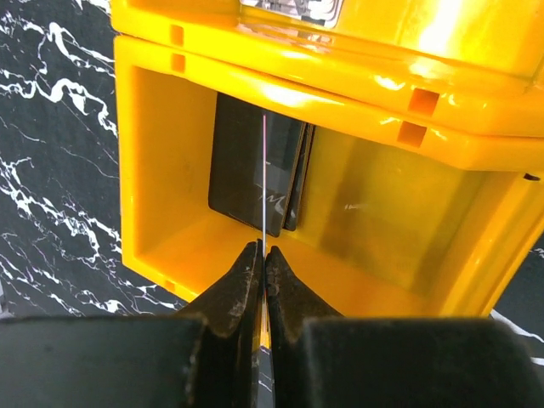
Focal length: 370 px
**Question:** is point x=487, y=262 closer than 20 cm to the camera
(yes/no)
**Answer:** Yes.

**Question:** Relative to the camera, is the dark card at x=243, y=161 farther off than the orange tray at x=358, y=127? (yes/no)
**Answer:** Yes.

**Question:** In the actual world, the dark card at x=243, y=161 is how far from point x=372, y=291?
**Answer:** Looks like 10.5 cm.

